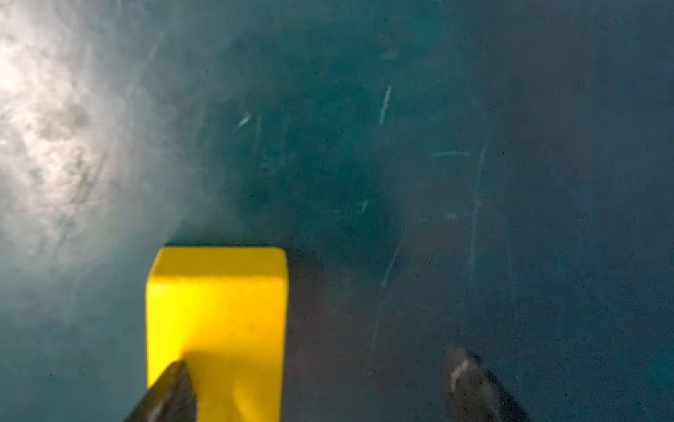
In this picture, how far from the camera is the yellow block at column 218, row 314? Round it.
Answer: around 10 centimetres
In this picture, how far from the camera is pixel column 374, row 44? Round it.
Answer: around 10 centimetres
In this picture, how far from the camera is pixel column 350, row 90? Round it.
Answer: around 10 centimetres
